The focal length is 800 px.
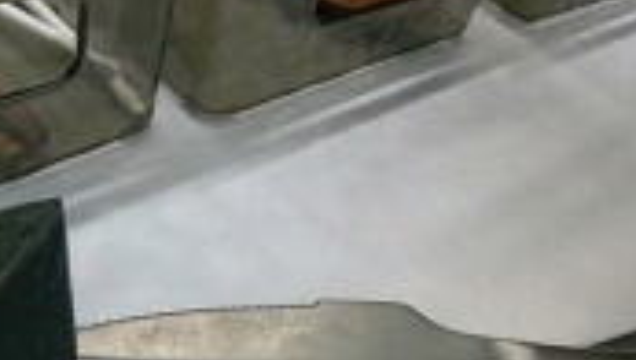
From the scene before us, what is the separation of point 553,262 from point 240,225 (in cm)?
10.4

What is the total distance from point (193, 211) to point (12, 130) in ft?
0.181

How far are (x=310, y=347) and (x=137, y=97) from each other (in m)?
0.096

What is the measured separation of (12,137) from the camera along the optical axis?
0.209m

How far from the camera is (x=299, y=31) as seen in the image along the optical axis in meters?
0.262

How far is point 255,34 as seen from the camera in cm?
24.8

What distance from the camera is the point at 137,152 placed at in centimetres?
24.4

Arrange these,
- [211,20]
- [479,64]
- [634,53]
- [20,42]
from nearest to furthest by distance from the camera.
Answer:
[211,20]
[20,42]
[479,64]
[634,53]

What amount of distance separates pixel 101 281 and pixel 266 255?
0.156 ft

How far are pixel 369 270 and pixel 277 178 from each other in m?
0.043

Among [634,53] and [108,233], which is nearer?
[108,233]

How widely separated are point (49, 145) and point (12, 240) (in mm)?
142

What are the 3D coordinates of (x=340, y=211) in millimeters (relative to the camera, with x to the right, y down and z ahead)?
(7, 10, 250)

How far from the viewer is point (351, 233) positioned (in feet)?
0.802

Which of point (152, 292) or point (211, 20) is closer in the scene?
point (152, 292)

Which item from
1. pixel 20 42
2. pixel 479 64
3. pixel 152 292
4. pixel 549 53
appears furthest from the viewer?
pixel 549 53

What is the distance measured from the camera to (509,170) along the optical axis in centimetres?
29.2

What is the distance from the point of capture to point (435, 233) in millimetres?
255

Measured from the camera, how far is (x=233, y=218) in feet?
0.774

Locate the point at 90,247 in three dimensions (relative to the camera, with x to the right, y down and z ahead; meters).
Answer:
(-0.061, 0.018, 0.213)

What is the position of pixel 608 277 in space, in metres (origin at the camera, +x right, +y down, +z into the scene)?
(0.095, 0.032, 0.263)

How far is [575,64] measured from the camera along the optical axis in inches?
14.41

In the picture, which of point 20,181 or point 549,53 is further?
point 549,53
